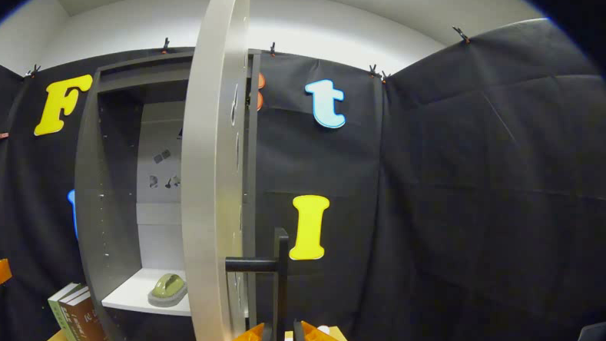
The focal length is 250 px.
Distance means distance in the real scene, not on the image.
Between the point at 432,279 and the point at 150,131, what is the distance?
1.048 meters

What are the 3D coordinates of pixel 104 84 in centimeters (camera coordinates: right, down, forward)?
(-42.3, -24.8, 38.9)

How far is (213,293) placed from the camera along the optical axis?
0.099 metres

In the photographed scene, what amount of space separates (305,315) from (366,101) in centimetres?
111.9

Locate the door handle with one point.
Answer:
[278, 292]

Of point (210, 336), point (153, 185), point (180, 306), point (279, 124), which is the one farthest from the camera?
point (279, 124)

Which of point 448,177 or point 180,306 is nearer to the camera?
point 180,306

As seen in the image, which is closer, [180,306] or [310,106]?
[180,306]

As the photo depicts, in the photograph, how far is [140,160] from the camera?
594 mm

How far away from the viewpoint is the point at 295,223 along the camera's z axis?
35.99 inches

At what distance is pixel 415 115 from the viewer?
887mm

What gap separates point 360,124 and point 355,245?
0.597 metres

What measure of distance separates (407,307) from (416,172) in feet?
1.934

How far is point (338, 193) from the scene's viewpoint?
98.8 cm

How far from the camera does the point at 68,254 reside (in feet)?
1.677

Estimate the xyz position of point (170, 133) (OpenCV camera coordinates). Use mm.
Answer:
(-372, -136, 632)

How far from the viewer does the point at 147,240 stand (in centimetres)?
58.1

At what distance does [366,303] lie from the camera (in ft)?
3.148
